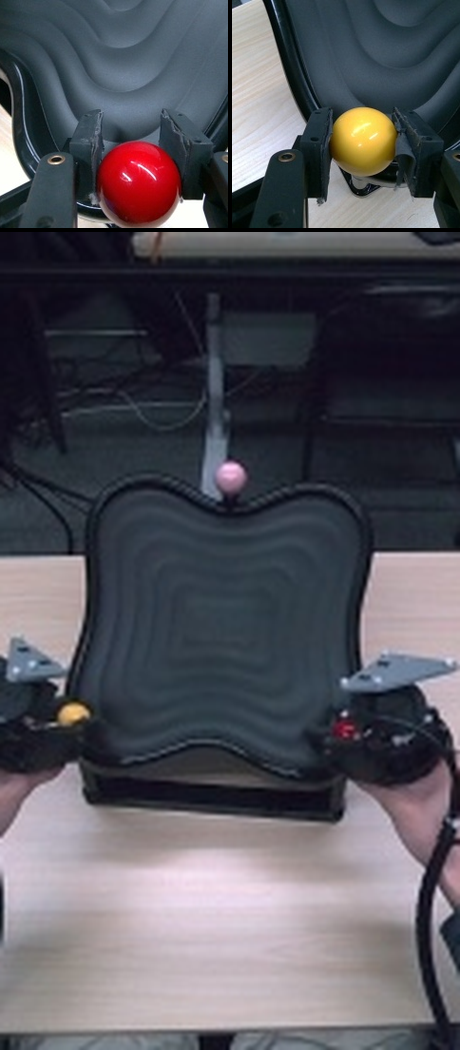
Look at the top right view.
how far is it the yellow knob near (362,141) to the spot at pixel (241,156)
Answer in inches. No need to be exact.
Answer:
8 inches
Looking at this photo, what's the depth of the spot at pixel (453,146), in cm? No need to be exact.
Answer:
11 centimetres
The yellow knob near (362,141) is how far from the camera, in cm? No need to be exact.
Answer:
9 centimetres
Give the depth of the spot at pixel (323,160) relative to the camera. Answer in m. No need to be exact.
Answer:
0.08 metres
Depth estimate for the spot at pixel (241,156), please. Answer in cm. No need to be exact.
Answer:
24 centimetres
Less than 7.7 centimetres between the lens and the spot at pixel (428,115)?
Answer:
no
